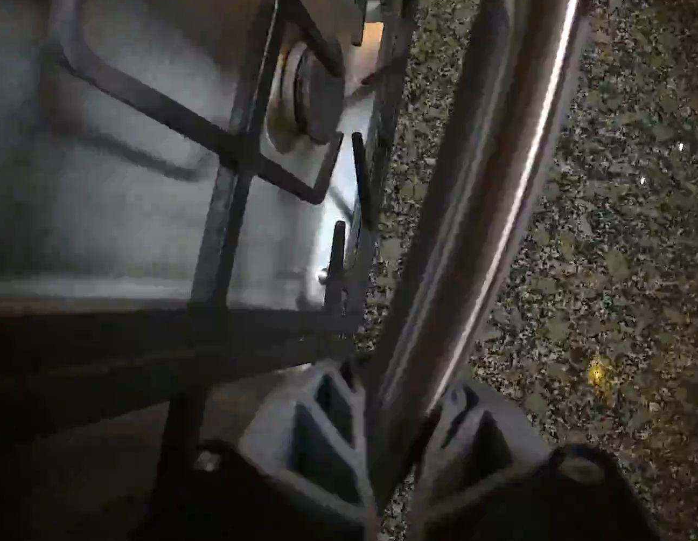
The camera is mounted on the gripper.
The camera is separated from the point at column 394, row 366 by 10 cm.
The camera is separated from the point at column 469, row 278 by 9 cm.
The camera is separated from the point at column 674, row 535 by 42 cm.
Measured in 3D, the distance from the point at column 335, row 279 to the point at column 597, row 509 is 31 cm.
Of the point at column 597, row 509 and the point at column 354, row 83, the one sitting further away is the point at column 354, row 83.
